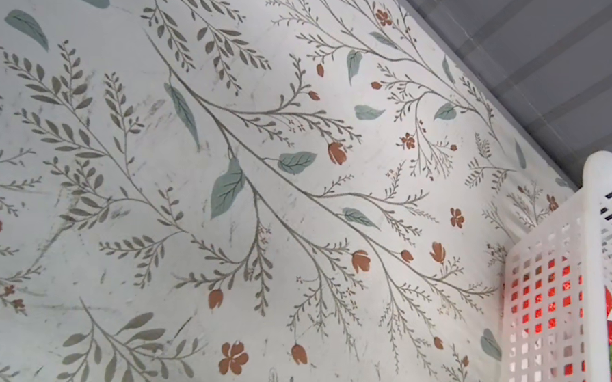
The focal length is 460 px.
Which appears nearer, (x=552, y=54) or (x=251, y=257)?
(x=251, y=257)

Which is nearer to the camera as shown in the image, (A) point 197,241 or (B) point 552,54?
(A) point 197,241

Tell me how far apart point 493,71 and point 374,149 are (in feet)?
0.69

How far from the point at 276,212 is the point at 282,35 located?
5.00 inches

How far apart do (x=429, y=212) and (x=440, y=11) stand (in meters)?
0.21

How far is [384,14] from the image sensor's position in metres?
0.41

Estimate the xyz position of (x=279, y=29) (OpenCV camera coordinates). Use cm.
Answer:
(-1.7, -10.6, 34.1)

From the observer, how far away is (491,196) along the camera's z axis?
0.40 m

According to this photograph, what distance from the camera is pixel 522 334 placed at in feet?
1.01

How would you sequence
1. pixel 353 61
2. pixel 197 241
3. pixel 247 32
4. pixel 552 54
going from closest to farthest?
pixel 197 241 < pixel 247 32 < pixel 353 61 < pixel 552 54

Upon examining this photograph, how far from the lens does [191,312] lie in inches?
9.50

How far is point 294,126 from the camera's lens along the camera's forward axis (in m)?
0.32

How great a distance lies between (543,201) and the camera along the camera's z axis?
0.43 m

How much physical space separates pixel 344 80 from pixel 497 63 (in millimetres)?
206

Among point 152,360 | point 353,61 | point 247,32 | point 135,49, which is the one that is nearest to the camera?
point 152,360

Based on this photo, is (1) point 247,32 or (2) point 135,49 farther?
(1) point 247,32

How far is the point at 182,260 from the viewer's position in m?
0.25

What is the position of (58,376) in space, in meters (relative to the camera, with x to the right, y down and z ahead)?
(-0.106, 0.076, 0.206)

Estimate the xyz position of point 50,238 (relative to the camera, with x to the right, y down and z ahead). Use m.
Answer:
(-0.117, 0.022, 0.225)

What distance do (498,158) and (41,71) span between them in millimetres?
358

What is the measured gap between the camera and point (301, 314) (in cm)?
27.0

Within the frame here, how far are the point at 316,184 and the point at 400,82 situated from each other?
134 millimetres

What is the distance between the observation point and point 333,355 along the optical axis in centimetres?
27.0
